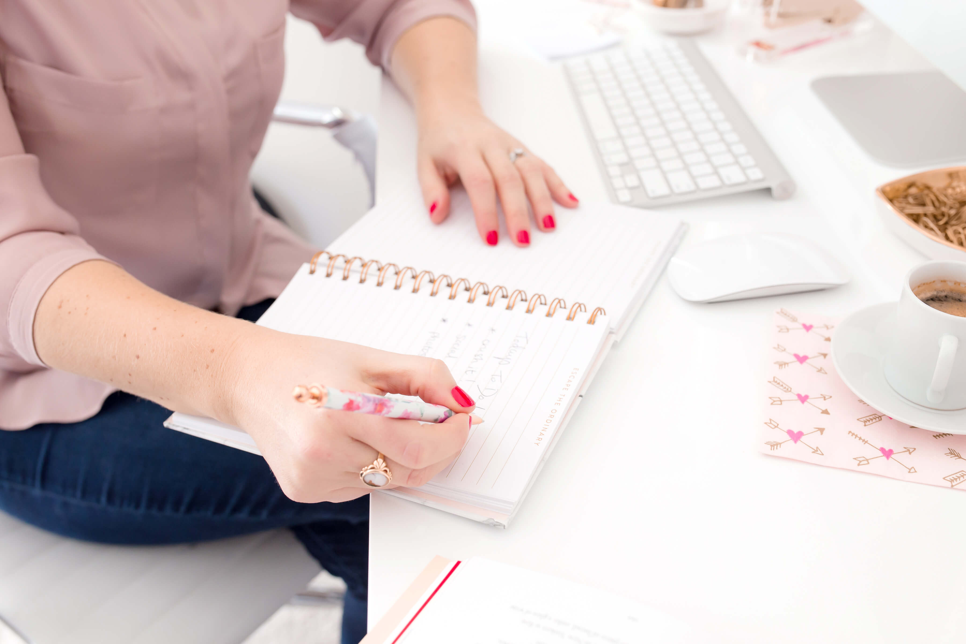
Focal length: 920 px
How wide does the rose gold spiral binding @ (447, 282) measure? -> 1.3 centimeters
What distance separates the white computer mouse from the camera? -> 59.7 centimeters
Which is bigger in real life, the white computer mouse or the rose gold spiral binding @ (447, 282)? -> the rose gold spiral binding
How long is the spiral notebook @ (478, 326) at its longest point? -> 31.0 centimeters
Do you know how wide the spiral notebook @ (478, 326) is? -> 20.3 centimeters
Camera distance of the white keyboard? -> 74.2 centimeters
